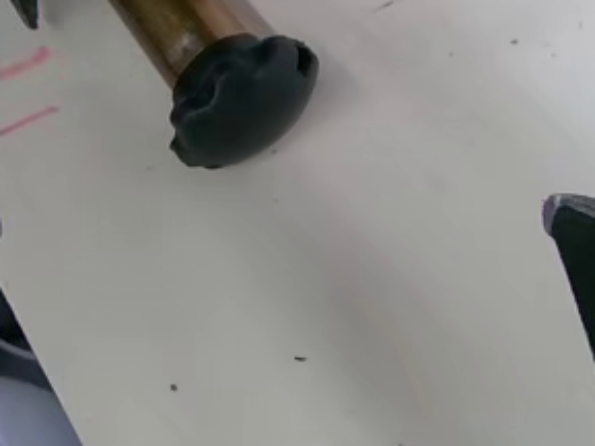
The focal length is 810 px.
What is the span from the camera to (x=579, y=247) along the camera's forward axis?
9.9cm

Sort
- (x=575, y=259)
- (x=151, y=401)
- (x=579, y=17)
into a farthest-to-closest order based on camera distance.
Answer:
(x=579, y=17) → (x=151, y=401) → (x=575, y=259)

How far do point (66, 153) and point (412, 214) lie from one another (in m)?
0.10

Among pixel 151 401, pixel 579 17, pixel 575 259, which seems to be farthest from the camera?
pixel 579 17

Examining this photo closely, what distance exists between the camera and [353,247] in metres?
0.23

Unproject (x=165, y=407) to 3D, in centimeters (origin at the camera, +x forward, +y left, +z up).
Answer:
(21.0, 3.4, -4.8)

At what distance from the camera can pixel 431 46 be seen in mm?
260

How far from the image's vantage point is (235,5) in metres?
0.26

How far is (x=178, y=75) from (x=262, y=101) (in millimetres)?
25

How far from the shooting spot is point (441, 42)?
0.857 feet

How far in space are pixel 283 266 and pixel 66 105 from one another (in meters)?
0.08

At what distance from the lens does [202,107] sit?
208 mm

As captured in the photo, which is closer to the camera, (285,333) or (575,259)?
(575,259)

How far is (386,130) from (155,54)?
7.3cm

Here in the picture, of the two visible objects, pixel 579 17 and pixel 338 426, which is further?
pixel 579 17

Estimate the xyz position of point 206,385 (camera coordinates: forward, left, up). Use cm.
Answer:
(21.3, 2.4, -4.2)

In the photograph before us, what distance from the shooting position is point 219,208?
0.23 m

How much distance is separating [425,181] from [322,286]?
1.77 inches

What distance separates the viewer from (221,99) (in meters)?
0.21

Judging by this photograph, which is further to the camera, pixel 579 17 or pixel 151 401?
pixel 579 17

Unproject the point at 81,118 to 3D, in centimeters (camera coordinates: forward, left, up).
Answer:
(24.3, 6.7, 3.2)

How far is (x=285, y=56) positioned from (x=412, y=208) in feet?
0.19

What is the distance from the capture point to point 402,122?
25.0 centimetres
